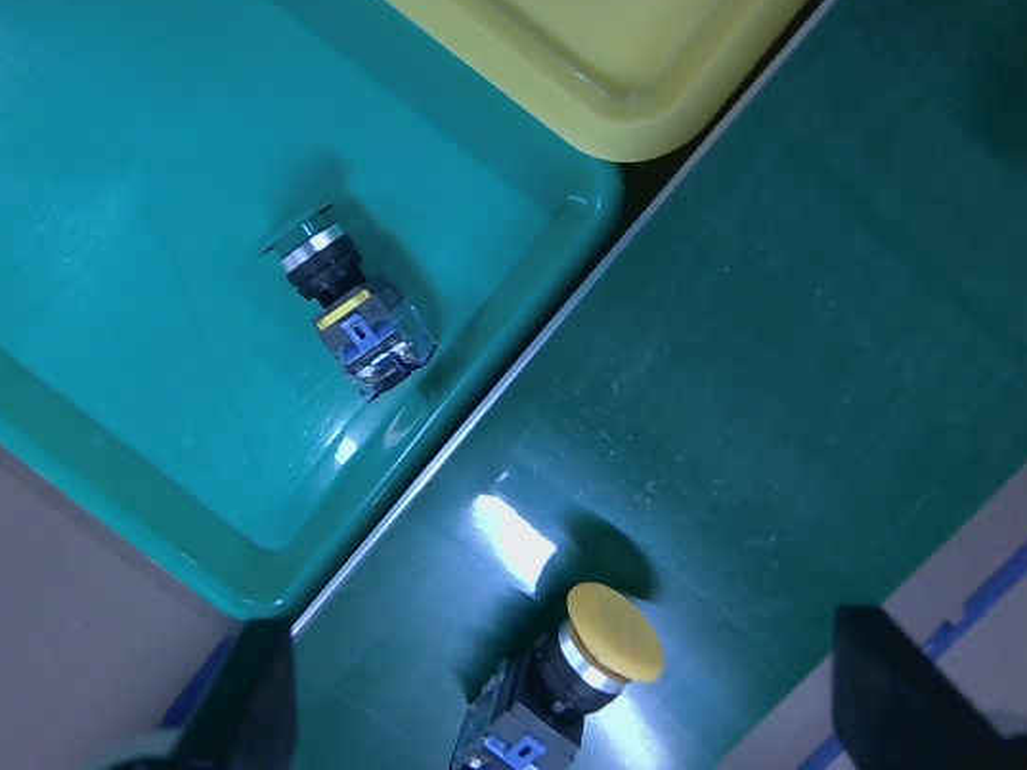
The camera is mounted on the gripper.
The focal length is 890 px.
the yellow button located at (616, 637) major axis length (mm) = 39
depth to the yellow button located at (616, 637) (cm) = 29.2
